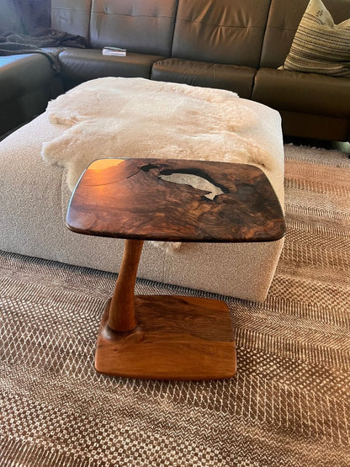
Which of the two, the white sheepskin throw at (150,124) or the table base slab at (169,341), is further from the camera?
white sheepskin throw

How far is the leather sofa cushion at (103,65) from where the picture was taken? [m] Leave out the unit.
3.381

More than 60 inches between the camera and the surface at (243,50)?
yes

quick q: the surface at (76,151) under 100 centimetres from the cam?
no

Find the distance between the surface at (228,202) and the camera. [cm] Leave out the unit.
152.3

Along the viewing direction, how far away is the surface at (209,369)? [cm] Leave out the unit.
173.4

